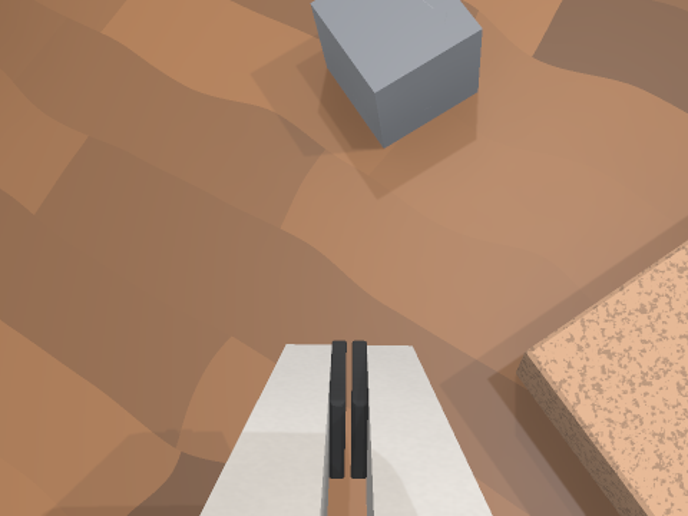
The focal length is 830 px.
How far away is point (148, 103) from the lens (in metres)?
0.201

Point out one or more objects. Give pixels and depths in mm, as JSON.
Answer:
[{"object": "block", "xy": [400, 59], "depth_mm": 167}]

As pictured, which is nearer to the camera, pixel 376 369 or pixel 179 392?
pixel 376 369

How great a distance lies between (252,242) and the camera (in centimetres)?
18.6

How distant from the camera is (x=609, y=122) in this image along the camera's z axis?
0.608 feet

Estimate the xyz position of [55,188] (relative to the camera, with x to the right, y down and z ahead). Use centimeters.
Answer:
(-6.8, -1.6, 19.6)

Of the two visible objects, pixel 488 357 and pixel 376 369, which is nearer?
pixel 376 369

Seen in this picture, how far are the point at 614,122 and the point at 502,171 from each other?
2.7 centimetres

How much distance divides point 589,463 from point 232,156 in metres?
0.102

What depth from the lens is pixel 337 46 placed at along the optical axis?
0.568 ft

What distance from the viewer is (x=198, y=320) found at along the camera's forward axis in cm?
18.2

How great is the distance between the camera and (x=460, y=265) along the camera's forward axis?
17.9 cm

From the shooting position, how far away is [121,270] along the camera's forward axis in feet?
0.617

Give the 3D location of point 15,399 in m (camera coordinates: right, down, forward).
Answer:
(-0.071, 0.031, 0.182)

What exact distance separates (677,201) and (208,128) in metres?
0.107

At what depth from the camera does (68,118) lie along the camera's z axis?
202mm

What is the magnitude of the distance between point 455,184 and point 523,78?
0.100ft
